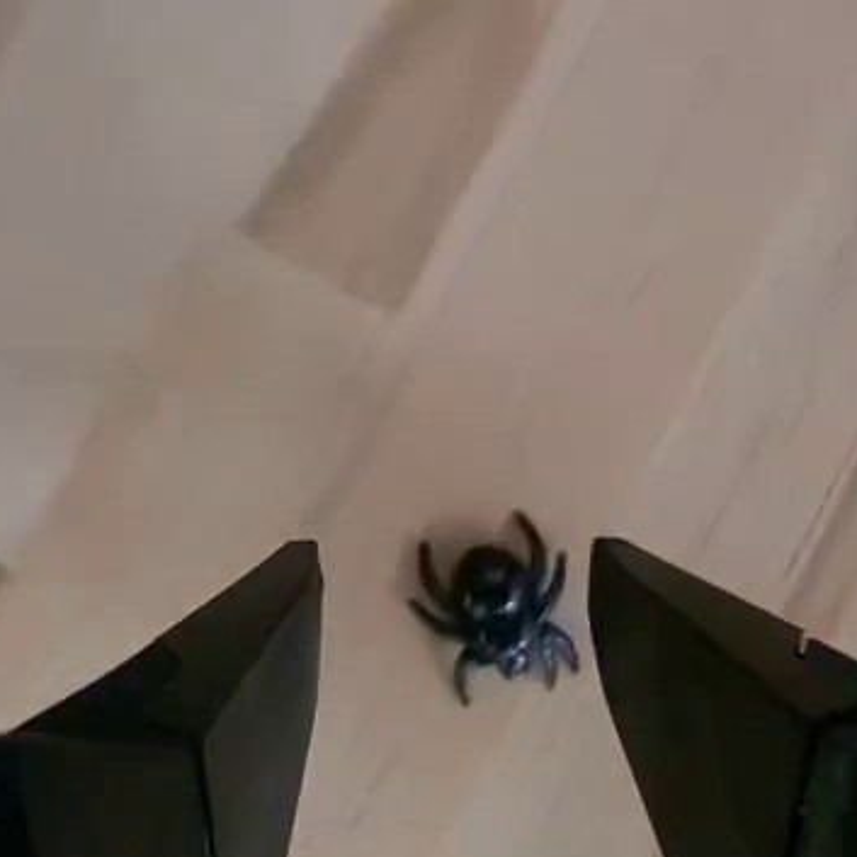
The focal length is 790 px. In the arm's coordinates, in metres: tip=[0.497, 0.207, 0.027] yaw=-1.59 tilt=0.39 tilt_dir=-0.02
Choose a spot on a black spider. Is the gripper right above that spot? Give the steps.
Black spider: pixel (491, 598)
Where the gripper would land: (452, 547)
Offset right in the image ≈ 0.007 m
Offset up in the image ≈ -0.008 m
Image right, in the arm's axes = (cos(yaw), sin(yaw)) = (cos(-1.59), sin(-1.59)) = (-0.019, -1.000)
Image up, in the arm's axes = (-sin(yaw), cos(yaw)) = (1.000, -0.019)
Move = offset right × image right + offset up × image up = 0.007 × (-0.019, -1.000) + (-0.008) × (1.000, -0.019) = (-0.008, -0.007) m
Target = tip + move = (0.497, 0.207) + (-0.008, -0.007) = (0.489, 0.200) m
Length of the move = √((-0.008)² + (-0.007)²) = 0.011 m
Lined up (within 0.02 m)? 0.011 < 0.02, so yes
